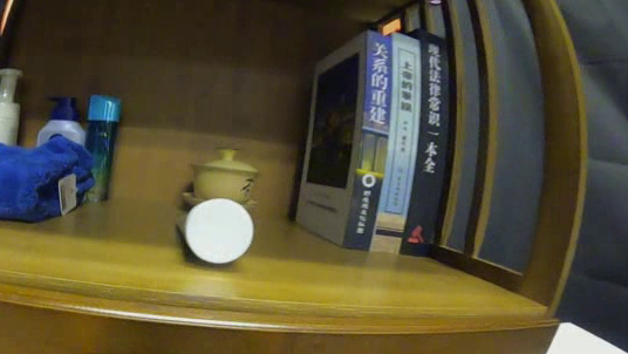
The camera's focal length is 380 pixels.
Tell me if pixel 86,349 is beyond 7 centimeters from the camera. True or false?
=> True
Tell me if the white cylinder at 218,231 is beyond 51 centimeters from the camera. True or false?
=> False
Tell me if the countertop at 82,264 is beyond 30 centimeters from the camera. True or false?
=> False
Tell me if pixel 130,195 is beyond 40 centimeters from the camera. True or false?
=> True
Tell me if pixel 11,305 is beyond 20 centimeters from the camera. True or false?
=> False
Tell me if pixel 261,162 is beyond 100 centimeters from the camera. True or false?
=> False
